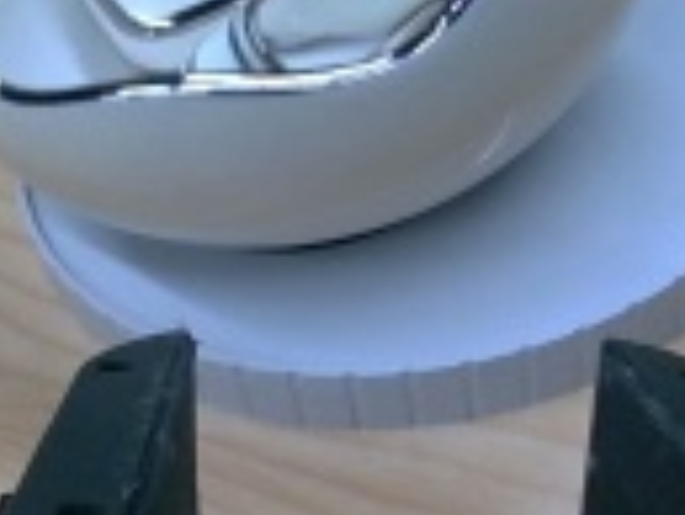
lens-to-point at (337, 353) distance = 0.20 m
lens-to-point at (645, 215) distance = 0.21 m
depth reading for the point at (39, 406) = 0.22 m
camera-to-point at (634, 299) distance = 0.20 m
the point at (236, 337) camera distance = 0.21 m
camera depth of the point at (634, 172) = 0.22 m
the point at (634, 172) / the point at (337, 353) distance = 0.07 m
